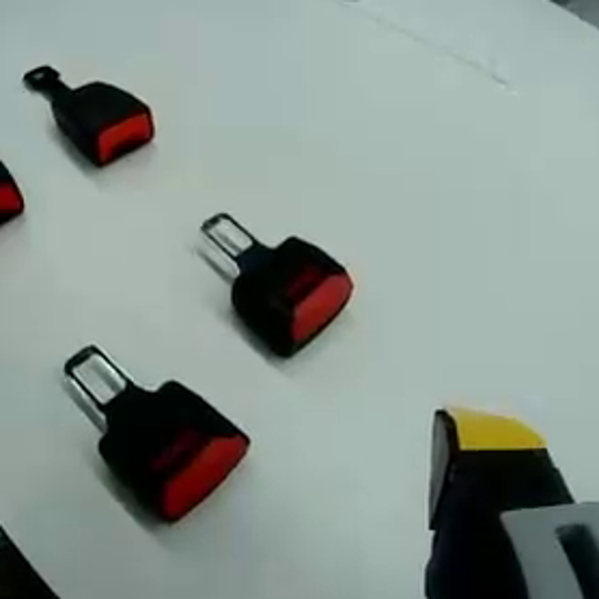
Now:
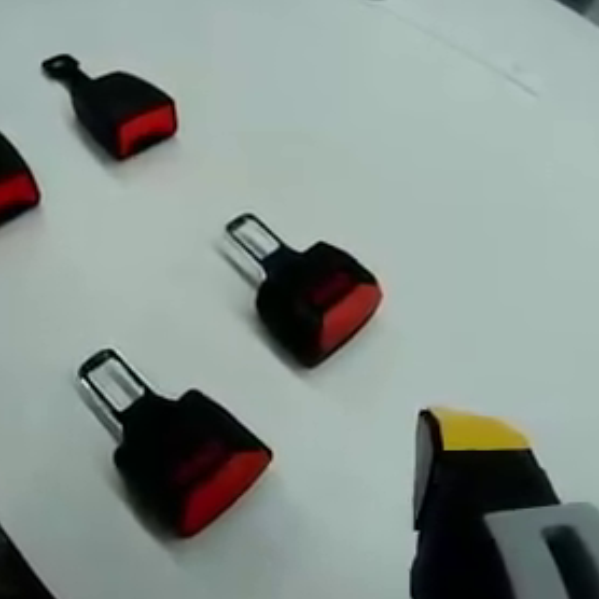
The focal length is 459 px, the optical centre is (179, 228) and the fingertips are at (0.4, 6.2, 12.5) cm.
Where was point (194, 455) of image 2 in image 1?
[175, 443]
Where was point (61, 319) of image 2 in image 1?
[46, 320]
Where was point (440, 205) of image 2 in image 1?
[413, 198]
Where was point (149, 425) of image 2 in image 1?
[130, 415]
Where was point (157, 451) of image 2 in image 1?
[139, 440]
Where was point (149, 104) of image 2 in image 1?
[127, 112]
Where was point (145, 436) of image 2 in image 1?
[127, 426]
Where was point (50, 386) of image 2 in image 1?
[37, 382]
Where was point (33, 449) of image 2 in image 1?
[23, 441]
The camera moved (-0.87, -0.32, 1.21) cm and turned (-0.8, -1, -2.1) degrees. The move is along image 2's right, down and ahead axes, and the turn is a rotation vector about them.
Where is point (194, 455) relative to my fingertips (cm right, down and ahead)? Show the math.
In image 1: (175, 443)
Lens distortion: too large to triangulate
Estimated depth ≈ 16.5 cm
Right of the camera ≈ 0.6 cm
Down from the camera ≈ 8.9 cm
From the fingertips = (right, down, depth) - fingertips = (0.6, 8.9, 16.5) - (0.4, 6.2, 12.5) = (0.2, 2.7, 4.0) cm
Between the fingers? no
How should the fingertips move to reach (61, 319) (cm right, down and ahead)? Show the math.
In image 1: (46, 320)
Lens distortion: small
Corrected for the turn = (46, 320) rotated by (0.8, 1, 2.1) degrees = (52, 308)
Shift in y = 308 - 319 = -11 px
Pixels from centre = 308 - 228 = 80 px
Depth = (focal length · move down - pixels from centre · move ahead) / shift = (459 · (-0.32) - 80 · 1.21) / (-11) = (-146.88 - 96.8) / (-11) = -243.68 / (-11) = 22.2 cm
Right of the camera ≈ -5.9 cm
Down from the camera ≈ 4.6 cm
From the fingertips = (right, down, depth) - fingertips = (-5.9, 4.6, 22.2) - (0.4, 6.2, 12.5) = (-6.3, -1.6, 9.7) cm
Between the fingers? no
